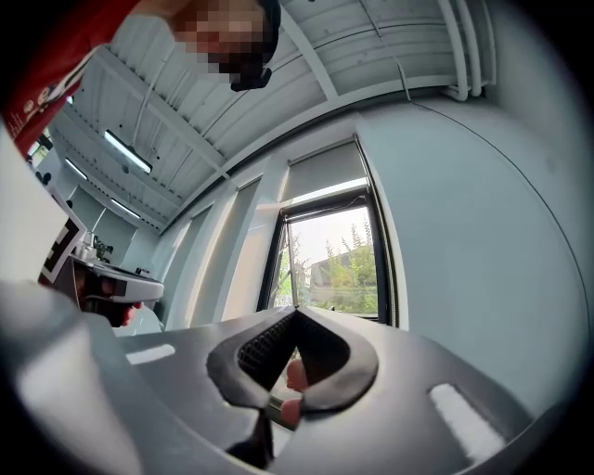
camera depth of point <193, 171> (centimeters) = 207.5
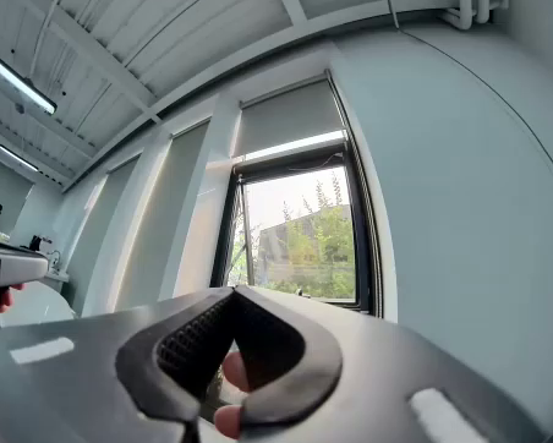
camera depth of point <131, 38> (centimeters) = 85.9
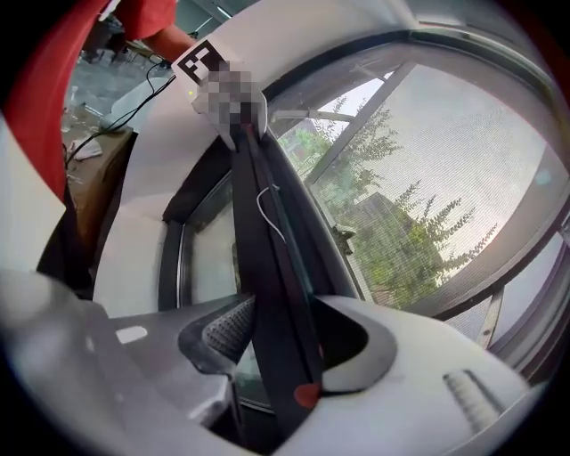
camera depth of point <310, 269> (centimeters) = 10.5
